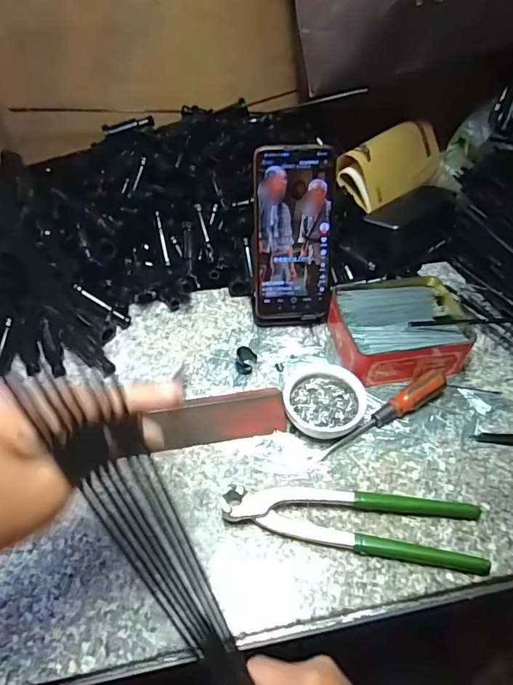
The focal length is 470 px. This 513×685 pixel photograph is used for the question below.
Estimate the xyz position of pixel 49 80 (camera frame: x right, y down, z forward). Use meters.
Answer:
(-0.257, -0.326, 0.581)

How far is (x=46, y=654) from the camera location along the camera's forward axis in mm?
308

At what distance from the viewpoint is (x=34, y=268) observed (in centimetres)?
50.0

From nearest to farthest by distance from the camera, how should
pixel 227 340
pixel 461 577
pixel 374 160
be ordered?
pixel 461 577 < pixel 227 340 < pixel 374 160

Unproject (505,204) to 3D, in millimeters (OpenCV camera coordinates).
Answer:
(300, -166, 562)

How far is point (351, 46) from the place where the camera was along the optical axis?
0.52 meters

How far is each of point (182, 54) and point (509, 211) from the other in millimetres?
443

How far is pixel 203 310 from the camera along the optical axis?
0.53 meters

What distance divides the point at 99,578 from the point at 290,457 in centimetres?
17.4

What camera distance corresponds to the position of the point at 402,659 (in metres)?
0.78

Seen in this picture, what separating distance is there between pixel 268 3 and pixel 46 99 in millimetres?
301

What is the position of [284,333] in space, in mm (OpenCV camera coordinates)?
(31, -10, 512)

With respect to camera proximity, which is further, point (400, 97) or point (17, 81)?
point (400, 97)

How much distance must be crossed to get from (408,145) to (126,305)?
43.5 centimetres

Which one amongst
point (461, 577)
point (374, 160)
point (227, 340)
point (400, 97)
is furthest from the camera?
point (400, 97)

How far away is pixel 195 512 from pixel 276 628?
10.2cm

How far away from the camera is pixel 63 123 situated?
66.2 centimetres

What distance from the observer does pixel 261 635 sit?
31.8cm

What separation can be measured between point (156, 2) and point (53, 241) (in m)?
0.30

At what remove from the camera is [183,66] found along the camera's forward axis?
1.936 ft

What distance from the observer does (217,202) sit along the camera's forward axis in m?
0.54

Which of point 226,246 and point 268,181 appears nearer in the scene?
point 268,181

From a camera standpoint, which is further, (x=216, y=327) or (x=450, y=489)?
(x=216, y=327)
